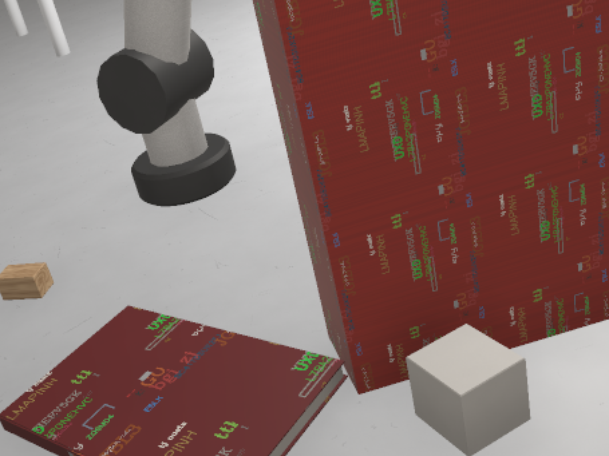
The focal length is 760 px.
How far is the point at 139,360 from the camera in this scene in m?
0.498

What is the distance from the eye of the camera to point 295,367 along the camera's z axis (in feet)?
1.521

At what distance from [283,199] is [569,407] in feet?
1.114

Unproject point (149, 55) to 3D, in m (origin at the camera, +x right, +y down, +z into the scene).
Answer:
(-0.138, -0.154, 0.668)

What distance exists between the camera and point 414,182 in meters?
0.399

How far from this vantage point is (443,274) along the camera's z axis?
0.428 meters

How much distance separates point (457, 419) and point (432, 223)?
0.100m

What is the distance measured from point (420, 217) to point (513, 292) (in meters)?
0.078

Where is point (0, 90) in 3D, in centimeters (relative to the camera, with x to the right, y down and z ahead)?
(-54.4, -24.9, 131.2)

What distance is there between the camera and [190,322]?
1.724ft

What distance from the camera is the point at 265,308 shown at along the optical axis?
0.547m

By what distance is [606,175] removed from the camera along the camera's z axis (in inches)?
16.80

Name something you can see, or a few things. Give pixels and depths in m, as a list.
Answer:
- book [177,409]: 0.447 m
- box [483,106]: 0.390 m
- block [24,281]: 0.614 m

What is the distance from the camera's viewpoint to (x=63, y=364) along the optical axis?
50.9 cm
